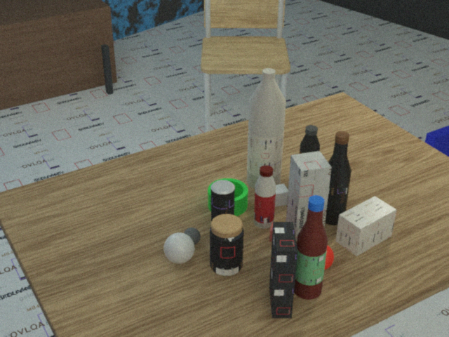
Of the ball at (193, 234) and pixel (186, 27), the one in front from the camera's view is the ball at (193, 234).
The z-distance from the camera to the bottle at (311, 252) is 127 centimeters.
Relative to the camera, the box at (283, 269) sits at a depth of 122 centimeters.
The distance between the camera and pixel (426, 71) comes out to 423 centimeters.
A string stretched from the box at (283, 269) to the bottle at (311, 252) would measure 8 centimeters.
Pixel (330, 251) lies at roughly 139 centimeters from the camera.
